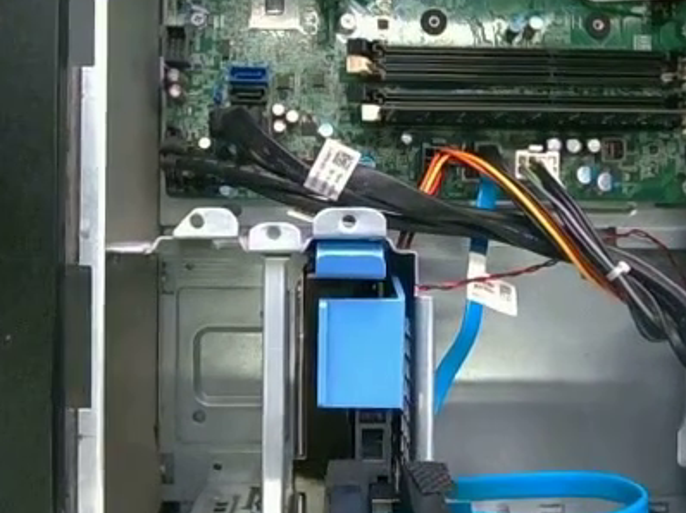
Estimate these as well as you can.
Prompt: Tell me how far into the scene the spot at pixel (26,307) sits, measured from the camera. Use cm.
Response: 14.5 cm

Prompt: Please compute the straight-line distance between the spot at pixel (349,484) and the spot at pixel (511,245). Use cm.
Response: 13.5 cm

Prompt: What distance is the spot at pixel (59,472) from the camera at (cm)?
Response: 14.9 cm

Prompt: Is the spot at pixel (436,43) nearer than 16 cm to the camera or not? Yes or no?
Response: No

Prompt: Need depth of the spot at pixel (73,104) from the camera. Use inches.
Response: 5.9 in

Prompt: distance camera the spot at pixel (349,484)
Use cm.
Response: 14.9 cm

